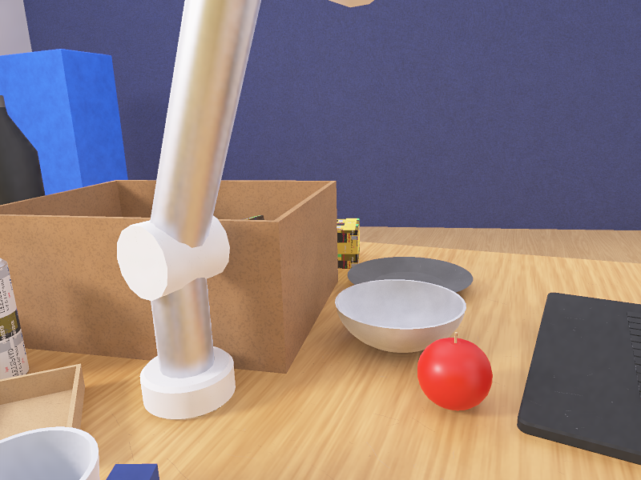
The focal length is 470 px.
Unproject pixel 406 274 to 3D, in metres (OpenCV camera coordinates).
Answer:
(0.148, 0.058, 0.813)

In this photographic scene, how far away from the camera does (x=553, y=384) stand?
46.2cm

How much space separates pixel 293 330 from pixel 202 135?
260 millimetres

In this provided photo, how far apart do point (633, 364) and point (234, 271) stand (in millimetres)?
427

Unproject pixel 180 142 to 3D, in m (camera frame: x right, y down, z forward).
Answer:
(-0.109, -0.077, 0.370)

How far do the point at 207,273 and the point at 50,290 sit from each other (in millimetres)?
246

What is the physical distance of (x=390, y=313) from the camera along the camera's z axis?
0.637 metres

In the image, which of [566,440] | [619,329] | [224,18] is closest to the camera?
[224,18]

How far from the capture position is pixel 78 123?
8.359 ft

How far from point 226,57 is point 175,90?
1.92 inches

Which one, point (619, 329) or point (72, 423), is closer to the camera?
point (72, 423)

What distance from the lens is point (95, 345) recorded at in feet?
1.862

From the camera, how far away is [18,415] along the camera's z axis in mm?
453

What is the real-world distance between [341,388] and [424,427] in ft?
0.317

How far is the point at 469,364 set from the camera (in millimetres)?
421

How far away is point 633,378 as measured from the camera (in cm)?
46.8

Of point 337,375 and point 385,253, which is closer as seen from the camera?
point 337,375

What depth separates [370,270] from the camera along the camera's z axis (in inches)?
32.06

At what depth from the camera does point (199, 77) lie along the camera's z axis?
34.7cm

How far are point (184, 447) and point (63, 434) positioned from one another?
158 millimetres

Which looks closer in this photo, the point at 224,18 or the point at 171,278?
the point at 224,18

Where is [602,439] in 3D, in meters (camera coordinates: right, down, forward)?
(0.228, 0.162, 0.384)

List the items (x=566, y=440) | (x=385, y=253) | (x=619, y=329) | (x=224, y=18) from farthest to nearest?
(x=385, y=253) > (x=619, y=329) > (x=566, y=440) > (x=224, y=18)
